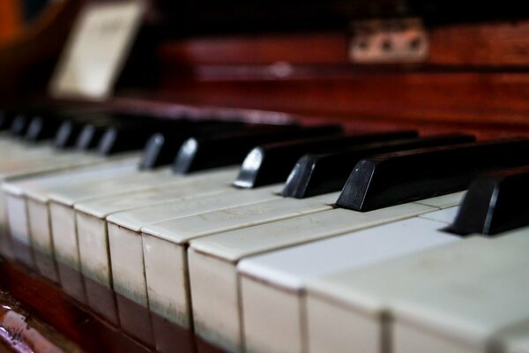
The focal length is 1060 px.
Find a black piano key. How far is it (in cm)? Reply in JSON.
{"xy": [344, 162], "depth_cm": 35.0}
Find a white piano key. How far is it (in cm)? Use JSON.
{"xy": [177, 241], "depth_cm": 29.6}
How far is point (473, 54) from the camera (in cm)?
40.7
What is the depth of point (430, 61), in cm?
42.5
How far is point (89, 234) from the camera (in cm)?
34.2
